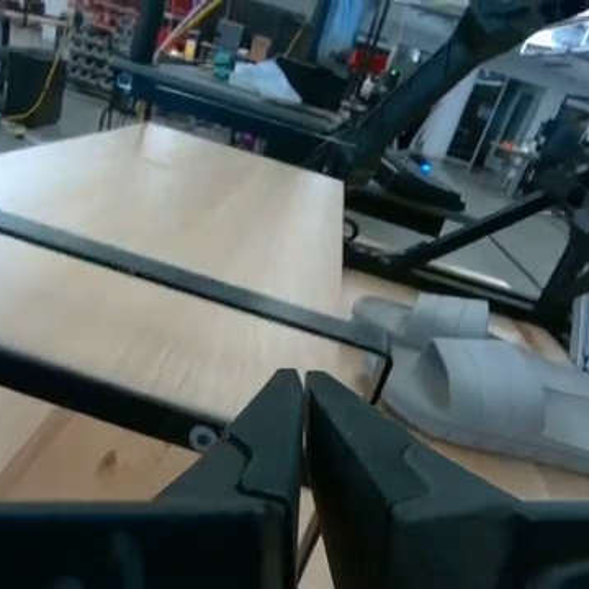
lateral gap to the grey slide at 509,403 (meters; count right as positive):
0.196
the grey slide at 509,403 distance from lens (meters):
0.429
the grey slide at 509,403 vertical misalignment, end effector frame (meters; positive means up):
-0.170
